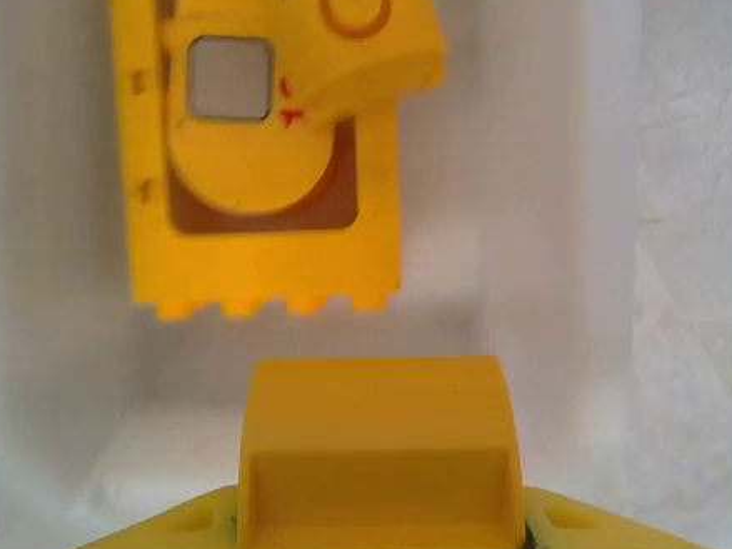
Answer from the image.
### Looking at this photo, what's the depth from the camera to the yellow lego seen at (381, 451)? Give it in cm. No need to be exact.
7 centimetres

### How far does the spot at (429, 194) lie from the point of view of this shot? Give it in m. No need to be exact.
0.19 metres

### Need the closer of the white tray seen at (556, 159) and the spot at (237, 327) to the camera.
the white tray seen at (556, 159)

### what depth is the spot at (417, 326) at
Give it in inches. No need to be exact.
7 inches

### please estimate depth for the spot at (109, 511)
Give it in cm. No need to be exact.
15 centimetres

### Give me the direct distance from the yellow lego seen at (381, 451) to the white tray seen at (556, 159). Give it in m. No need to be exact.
0.07 metres

